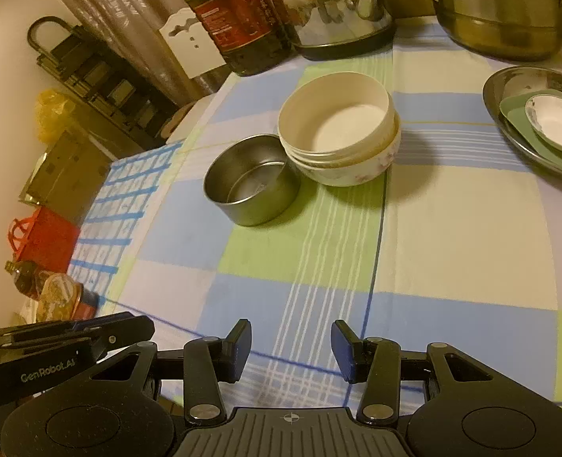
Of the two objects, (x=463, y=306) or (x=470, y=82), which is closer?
(x=463, y=306)

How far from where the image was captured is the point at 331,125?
1.049ft

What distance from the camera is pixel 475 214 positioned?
233 mm

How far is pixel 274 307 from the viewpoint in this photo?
27.6 centimetres

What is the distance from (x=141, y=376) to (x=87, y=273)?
1.258 m

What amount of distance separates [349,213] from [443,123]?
0.569 ft

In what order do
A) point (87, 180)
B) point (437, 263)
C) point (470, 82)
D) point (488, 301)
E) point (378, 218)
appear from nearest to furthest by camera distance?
point (488, 301) < point (437, 263) < point (378, 218) < point (470, 82) < point (87, 180)

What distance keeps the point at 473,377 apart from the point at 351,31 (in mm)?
562

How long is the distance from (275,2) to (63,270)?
143.5cm

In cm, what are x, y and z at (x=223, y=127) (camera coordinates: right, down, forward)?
(-10.6, -18.8, 51.7)

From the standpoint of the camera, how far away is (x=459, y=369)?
69mm

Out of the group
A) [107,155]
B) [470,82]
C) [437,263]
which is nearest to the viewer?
[437,263]

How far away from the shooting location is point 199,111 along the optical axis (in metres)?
1.433

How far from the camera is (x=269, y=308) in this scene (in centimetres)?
27.9

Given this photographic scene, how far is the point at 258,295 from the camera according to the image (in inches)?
11.50

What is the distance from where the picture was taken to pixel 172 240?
15.84 inches

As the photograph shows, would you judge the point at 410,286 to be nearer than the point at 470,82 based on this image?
Yes

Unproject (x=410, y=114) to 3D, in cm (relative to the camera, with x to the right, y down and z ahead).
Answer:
(16.6, -15.3, 34.0)

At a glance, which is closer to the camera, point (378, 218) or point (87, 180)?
point (378, 218)

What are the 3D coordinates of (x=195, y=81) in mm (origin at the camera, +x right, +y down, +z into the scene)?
(-576, -996, 1753)

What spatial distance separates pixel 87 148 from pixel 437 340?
5.980 feet

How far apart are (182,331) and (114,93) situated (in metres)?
2.169

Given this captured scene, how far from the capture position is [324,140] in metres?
0.314
